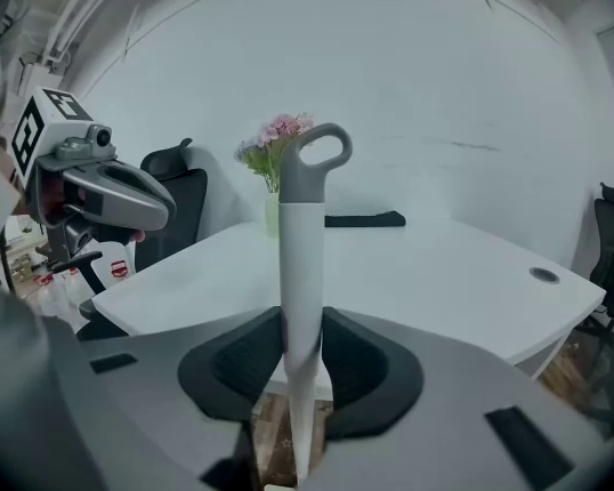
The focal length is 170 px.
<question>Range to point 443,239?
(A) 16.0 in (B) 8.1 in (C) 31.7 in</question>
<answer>A</answer>
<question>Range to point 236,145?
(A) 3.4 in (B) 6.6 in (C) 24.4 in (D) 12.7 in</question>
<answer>C</answer>
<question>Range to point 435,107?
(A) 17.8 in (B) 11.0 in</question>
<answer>A</answer>
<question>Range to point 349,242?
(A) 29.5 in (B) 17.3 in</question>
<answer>B</answer>
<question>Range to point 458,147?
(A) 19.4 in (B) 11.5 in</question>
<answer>A</answer>
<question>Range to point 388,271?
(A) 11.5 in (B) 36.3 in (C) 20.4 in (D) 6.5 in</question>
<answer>A</answer>
